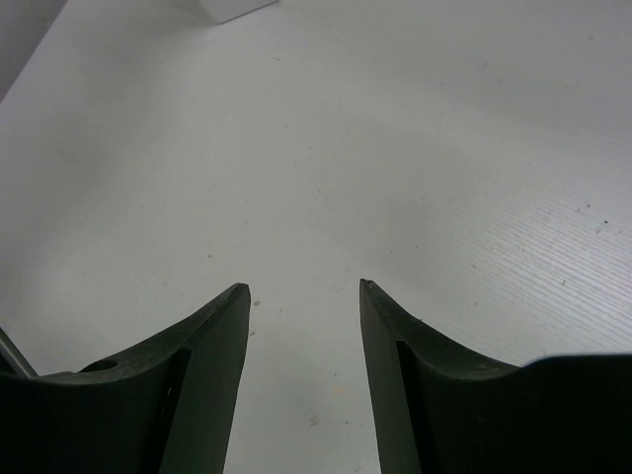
Q: How much distance separates the camera from the surface at (131, 269)? Measure in inches.
A: 16.0 inches
Q: How much farther into the scene does the surface at (155, 36) lie than the surface at (540, 70)? Measure in inches.
A: 6.8 inches
Q: Estimate the distance from the camera to the surface at (40, 146). Measure in inches.
A: 20.0 inches
Q: Length of the straight line joining the surface at (40, 146) and the surface at (155, 36)? Measure in inches.
A: 8.3 inches
Q: Please identify which of the surface at (288, 228) and the surface at (53, 116) is nearest the camera.
A: the surface at (288, 228)
Q: How far is the surface at (420, 346) from me, looking through this camera? Measure in inches.
A: 3.3 inches
